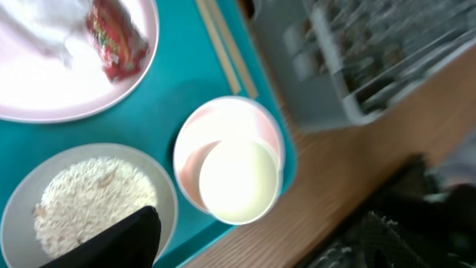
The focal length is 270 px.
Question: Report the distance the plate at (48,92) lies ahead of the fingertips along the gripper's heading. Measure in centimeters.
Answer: 15.2

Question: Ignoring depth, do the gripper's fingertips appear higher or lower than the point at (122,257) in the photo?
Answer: Higher.

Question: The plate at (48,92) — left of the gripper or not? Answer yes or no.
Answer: Yes.

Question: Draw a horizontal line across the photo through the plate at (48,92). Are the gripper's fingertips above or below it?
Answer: Below.

